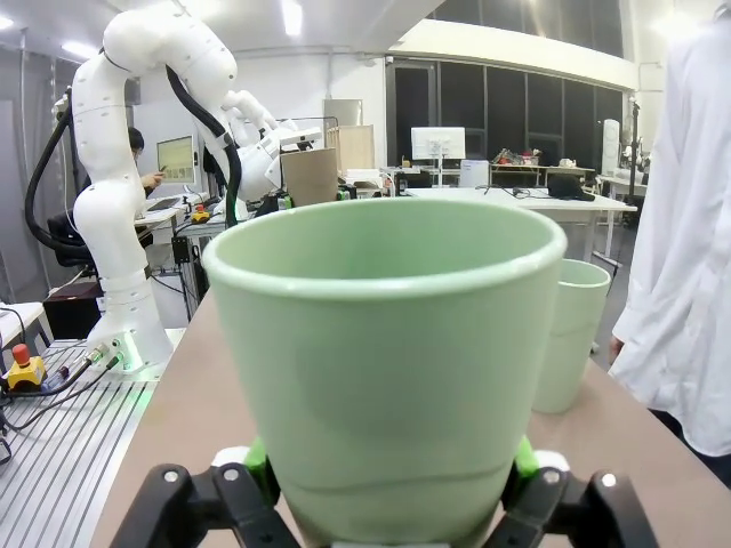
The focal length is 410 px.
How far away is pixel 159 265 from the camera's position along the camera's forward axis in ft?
7.595

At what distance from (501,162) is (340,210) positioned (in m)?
6.165

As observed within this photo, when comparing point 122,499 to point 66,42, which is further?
point 66,42

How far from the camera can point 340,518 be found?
8.4cm

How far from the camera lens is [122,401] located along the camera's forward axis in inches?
26.94

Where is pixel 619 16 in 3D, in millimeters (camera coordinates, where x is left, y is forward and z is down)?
(-4268, 4848, -4571)

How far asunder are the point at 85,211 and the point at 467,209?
727 millimetres

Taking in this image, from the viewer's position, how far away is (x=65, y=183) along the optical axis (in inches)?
141.16

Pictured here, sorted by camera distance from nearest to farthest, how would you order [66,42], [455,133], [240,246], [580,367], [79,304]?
1. [240,246]
2. [580,367]
3. [79,304]
4. [66,42]
5. [455,133]

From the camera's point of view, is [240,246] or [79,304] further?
[79,304]

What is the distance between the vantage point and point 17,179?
10.106 feet

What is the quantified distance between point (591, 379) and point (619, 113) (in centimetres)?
722.7

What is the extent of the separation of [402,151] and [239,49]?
2.763 m

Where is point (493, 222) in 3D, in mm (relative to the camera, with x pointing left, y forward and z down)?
(-34, 106, -18)

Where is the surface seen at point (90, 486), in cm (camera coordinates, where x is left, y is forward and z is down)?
(41.9, 47.5, 30.2)

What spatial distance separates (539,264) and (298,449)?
0.184 feet

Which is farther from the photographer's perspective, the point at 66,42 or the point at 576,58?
the point at 576,58

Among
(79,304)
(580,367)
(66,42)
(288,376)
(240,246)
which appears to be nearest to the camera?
(288,376)

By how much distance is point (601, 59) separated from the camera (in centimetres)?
521.1

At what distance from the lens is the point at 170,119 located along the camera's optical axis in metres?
4.077

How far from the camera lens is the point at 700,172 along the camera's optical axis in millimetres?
437

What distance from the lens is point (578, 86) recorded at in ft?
17.854

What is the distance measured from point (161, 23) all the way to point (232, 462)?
793 millimetres
